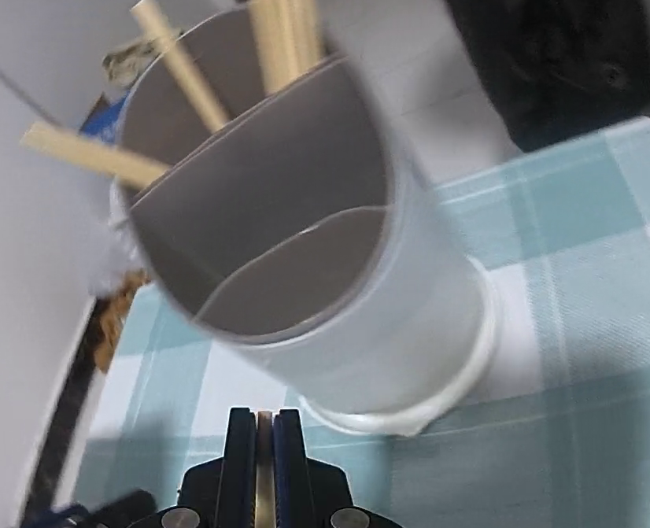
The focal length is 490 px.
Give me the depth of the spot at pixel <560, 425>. Roughly 18.1cm
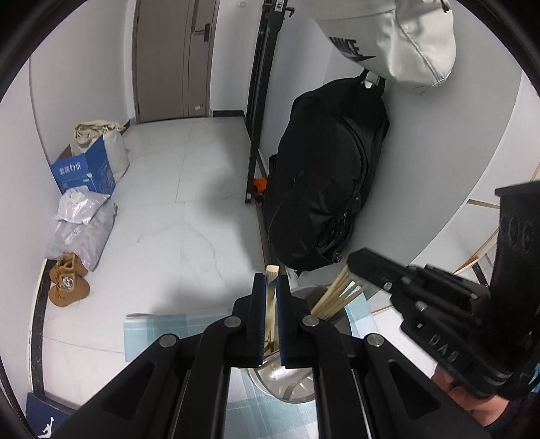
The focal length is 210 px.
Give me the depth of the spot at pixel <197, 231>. Roughly 94.8cm
